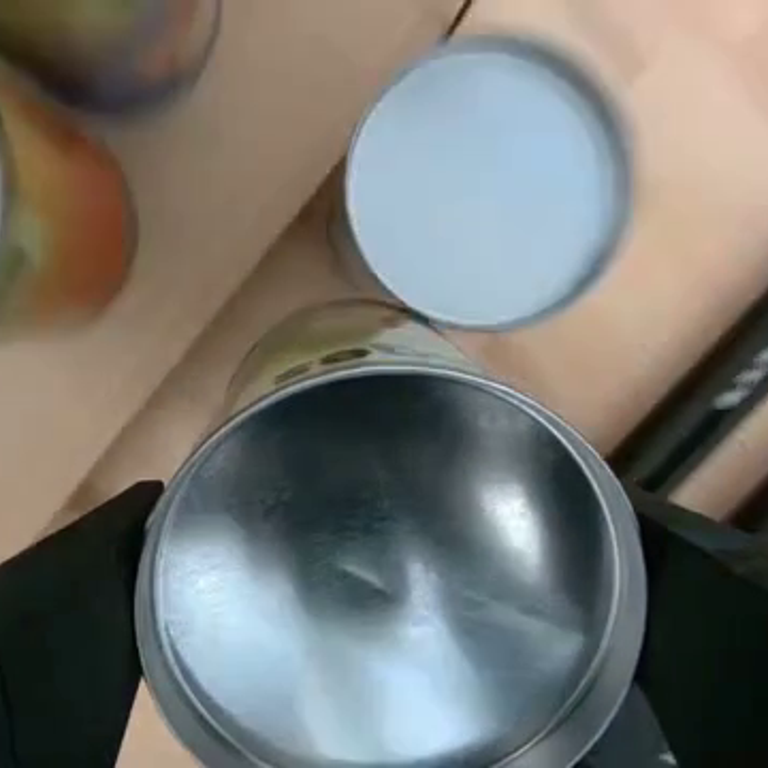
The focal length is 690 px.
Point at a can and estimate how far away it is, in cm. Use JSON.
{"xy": [391, 574], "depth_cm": 9.1}
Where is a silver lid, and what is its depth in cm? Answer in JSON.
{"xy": [489, 163], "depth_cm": 15.9}
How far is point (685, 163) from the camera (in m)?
0.254
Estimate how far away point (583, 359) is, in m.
0.262
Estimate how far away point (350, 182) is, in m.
0.158
